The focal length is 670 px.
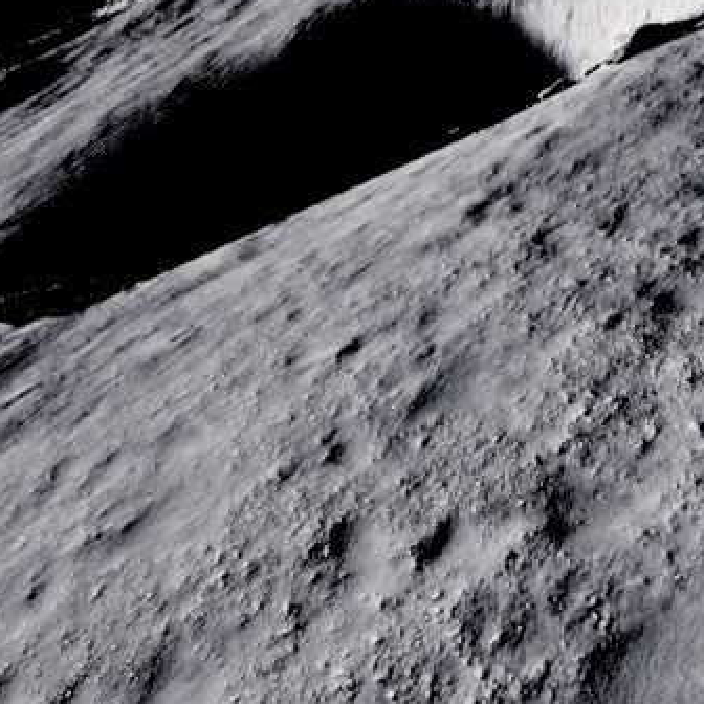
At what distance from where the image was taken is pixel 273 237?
1600 cm

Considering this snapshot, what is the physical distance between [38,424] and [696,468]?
10682 millimetres

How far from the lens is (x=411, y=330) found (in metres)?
9.53

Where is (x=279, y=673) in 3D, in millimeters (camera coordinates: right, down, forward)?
(-643, 2834, 5633)

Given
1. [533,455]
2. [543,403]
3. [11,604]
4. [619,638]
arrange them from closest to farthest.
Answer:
[619,638]
[533,455]
[543,403]
[11,604]

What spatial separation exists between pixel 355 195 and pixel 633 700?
13.3m

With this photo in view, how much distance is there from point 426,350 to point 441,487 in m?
2.57

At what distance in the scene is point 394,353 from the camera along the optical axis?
9204mm

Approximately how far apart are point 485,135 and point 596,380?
35.3ft

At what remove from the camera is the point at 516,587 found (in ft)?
18.0

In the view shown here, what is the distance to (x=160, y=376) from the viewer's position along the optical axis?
11612 millimetres

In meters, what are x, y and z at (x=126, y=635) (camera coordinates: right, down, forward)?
(-2.38, 2.99, 6.71)

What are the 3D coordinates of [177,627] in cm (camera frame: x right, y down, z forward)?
(-179, 282, 654)

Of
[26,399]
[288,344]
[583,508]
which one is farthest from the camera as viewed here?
[26,399]

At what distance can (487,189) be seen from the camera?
12.6m

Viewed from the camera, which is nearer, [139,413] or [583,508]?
[583,508]

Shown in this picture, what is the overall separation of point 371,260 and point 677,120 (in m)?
5.51

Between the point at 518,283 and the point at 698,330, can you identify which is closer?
the point at 698,330

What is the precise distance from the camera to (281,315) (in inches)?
460

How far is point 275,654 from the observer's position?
581 centimetres

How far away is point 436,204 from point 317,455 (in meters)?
6.68

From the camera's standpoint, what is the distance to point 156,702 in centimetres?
586

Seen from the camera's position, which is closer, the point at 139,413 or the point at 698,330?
the point at 698,330
